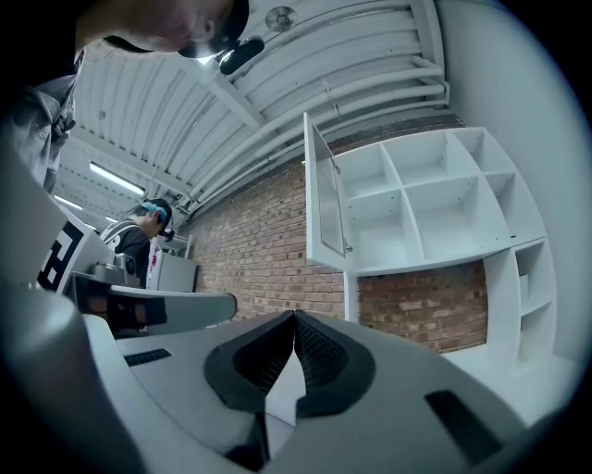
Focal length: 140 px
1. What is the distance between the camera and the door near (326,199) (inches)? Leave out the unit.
16.6
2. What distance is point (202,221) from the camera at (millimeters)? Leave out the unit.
2314
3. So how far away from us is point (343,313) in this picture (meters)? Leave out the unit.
0.745
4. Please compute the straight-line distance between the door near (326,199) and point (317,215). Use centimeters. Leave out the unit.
11.1
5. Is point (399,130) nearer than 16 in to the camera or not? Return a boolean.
false
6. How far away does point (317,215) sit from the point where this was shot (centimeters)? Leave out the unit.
34.1
